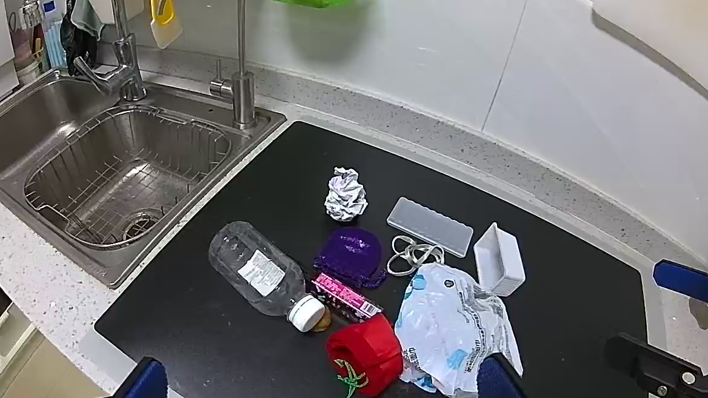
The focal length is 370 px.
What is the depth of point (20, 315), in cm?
100.2
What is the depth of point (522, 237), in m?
0.475
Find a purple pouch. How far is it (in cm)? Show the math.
Location: (351, 255)
Endpoints: (327, 242), (385, 271)
Size in the image = √((385 - 327)² + (271 - 242)²) = 65 px
Physical size ≈ 7.5 cm
Depth = focal length · physical size / size in the image = 370 · 7.5 / 65 = 42.7 cm
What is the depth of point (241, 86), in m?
0.527
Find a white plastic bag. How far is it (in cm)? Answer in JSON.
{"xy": [452, 323], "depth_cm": 31.3}
